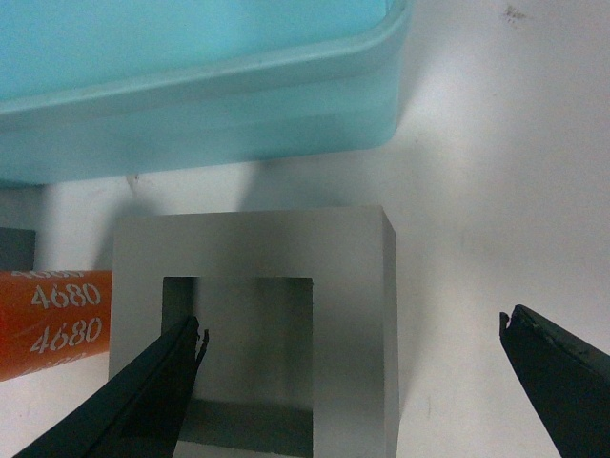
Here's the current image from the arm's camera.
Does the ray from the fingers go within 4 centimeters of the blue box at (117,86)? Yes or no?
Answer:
no
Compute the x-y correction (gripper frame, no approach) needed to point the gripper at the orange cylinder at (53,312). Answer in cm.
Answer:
left: 11.7 centimeters, then down: 4.2 centimeters
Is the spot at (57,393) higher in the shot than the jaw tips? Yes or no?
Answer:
no
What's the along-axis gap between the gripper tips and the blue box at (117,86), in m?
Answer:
0.046 meters
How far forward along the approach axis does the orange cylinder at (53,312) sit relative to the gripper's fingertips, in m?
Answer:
0.048 meters
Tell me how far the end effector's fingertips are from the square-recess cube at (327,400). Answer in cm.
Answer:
2.5 centimeters
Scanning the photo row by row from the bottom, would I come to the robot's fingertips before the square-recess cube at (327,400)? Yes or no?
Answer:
no
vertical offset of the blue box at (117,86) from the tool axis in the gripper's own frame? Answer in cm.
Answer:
up: 5.1 centimeters
